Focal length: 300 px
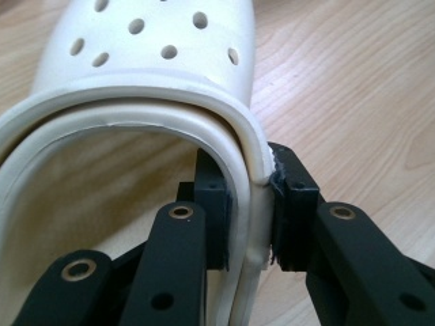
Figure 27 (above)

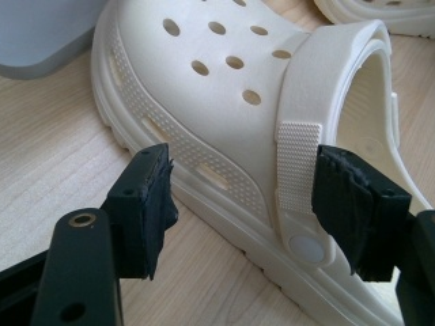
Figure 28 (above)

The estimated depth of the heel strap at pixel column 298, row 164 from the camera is 11.3 cm.
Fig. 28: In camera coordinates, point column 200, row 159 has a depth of 14.1 cm.
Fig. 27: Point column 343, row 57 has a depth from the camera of 21.6 cm.
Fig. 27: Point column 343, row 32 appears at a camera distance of 22.3 cm.
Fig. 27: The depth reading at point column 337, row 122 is 19.8 cm.
